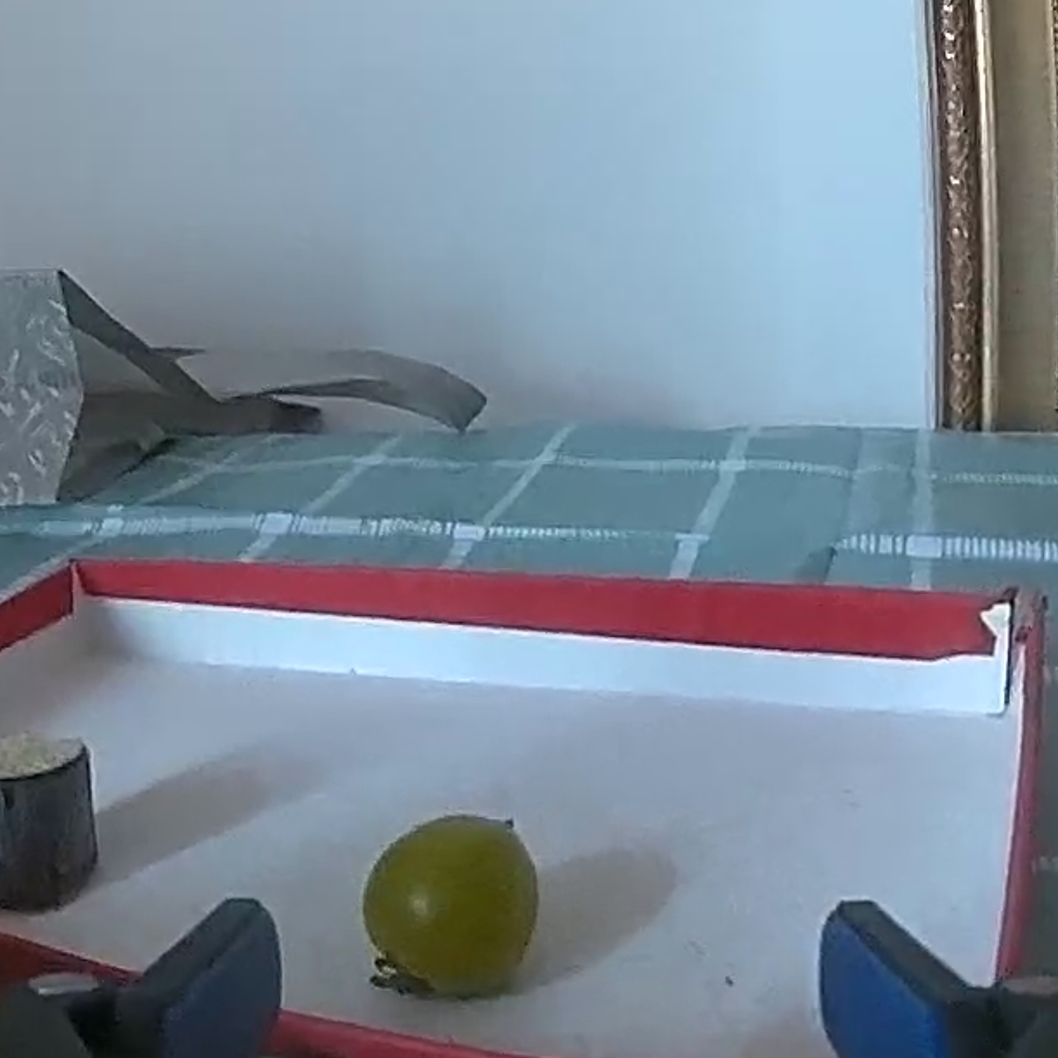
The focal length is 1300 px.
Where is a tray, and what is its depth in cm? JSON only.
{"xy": [707, 766], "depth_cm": 33.1}
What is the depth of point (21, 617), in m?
0.41
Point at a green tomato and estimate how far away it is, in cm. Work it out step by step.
Pixel: (458, 890)
Endpoints: (450, 816), (450, 996)
Span in the image = 996 - 816 = 180 px
Real span ≈ 3.6 cm
Depth = focal length × real span / span in the image = 1300 × 3.6 / 180 = 26.0 cm
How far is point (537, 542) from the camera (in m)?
0.51
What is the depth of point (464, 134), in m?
0.79
